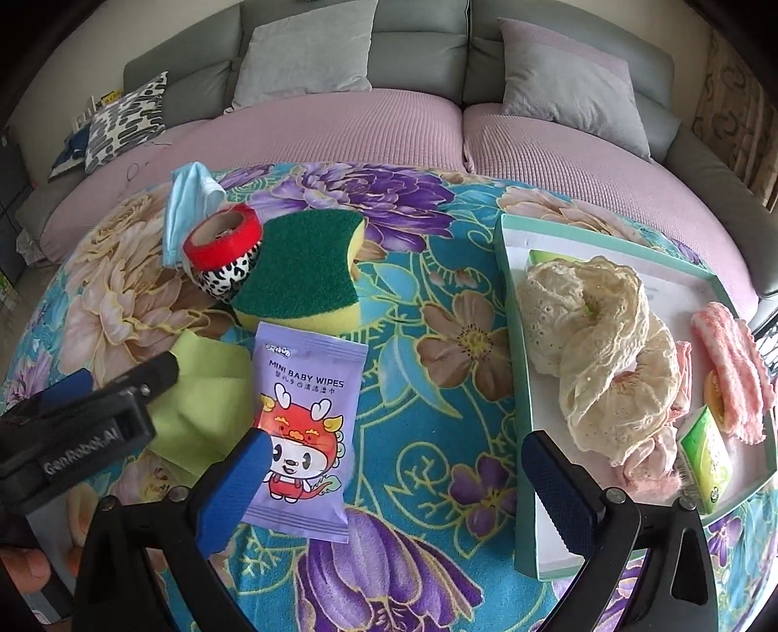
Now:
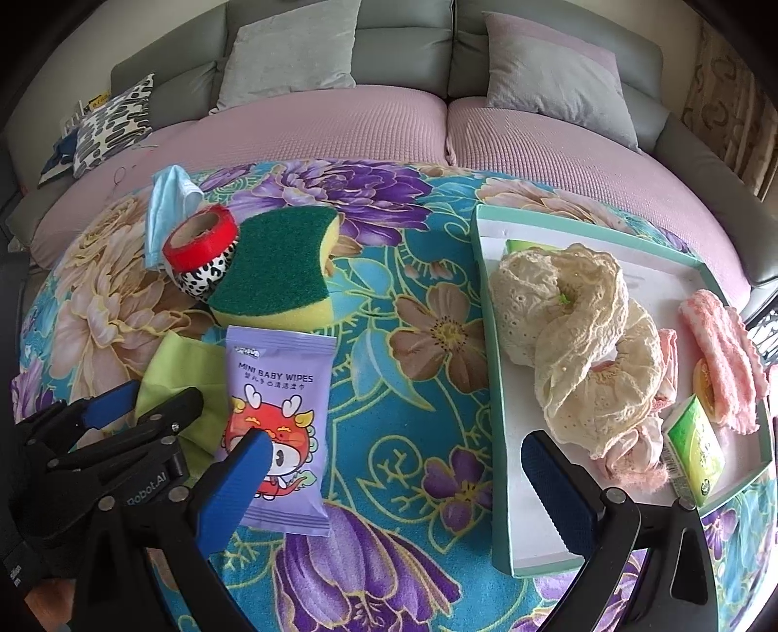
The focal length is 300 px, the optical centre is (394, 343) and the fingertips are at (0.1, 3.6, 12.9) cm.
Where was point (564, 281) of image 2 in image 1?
[588, 293]
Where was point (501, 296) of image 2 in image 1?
[528, 307]
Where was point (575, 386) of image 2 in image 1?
[599, 396]
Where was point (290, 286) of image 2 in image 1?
[318, 290]
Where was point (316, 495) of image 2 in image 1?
[339, 500]
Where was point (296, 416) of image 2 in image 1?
[324, 420]
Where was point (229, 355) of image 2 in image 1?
[259, 352]
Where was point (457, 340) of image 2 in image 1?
[483, 348]
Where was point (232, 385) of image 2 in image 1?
[261, 383]
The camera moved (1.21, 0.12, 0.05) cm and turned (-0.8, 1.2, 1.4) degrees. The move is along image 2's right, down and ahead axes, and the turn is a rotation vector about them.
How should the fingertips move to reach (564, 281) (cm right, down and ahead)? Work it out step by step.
Match in image 1: (588, 293)
Lens distortion: too large to triangulate
Depth ≈ 14.1 cm
Right of the camera ≈ 9.2 cm
Down from the camera ≈ -3.3 cm
From the fingertips = (right, down, depth) - fingertips = (9.2, -3.3, 14.1) - (0.1, 3.6, 12.9) = (9.1, -6.9, 1.2) cm
Between the fingers? no
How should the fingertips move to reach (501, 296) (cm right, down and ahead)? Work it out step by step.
Match in image 1: (528, 307)
Lens distortion: too large to triangulate
Depth ≈ 14.4 cm
Right of the camera ≈ 5.4 cm
Down from the camera ≈ -2.4 cm
From the fingertips = (right, down, depth) - fingertips = (5.4, -2.4, 14.4) - (0.1, 3.6, 12.9) = (5.3, -6.0, 1.5) cm
Between the fingers? no
